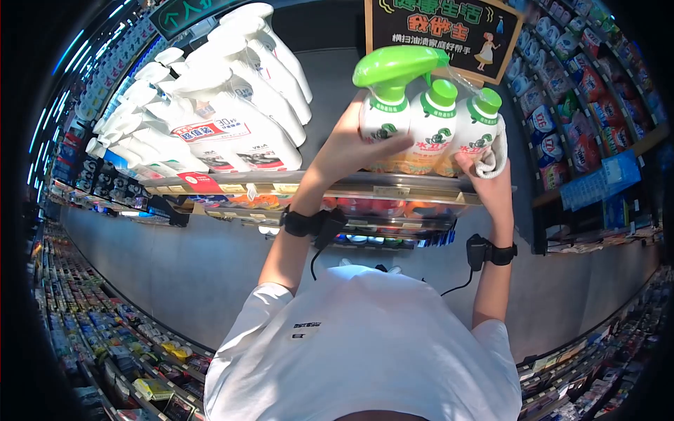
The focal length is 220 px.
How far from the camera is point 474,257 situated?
341 millimetres

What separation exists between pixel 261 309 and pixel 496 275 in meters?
0.410

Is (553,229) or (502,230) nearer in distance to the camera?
(502,230)

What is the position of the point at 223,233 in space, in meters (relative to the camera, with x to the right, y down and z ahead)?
(-1.146, 0.160, 1.682)

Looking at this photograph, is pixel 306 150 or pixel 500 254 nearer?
pixel 500 254

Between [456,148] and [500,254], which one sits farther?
[500,254]

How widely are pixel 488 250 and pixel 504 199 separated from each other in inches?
4.06

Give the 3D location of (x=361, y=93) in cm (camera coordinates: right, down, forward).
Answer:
(1.3, -16.1, 25.2)

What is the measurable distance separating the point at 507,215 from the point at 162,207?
219.8 centimetres

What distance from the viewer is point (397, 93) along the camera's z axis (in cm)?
19.5

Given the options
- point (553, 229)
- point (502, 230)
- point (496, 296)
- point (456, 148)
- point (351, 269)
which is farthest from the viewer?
point (553, 229)

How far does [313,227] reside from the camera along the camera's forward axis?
0.320 meters

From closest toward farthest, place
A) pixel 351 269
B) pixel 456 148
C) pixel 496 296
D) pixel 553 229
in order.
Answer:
pixel 456 148 → pixel 496 296 → pixel 351 269 → pixel 553 229

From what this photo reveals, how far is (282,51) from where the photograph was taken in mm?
265

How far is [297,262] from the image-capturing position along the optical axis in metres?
0.346

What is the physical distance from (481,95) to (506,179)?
5.89 inches

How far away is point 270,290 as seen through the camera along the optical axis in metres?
0.323

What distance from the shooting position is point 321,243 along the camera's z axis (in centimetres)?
34.7

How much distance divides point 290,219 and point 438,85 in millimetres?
262

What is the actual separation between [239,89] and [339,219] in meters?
0.243

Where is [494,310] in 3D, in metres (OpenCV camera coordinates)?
(0.283, 0.190, 0.331)

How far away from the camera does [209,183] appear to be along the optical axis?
400 millimetres

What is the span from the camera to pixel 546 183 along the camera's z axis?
125.2cm
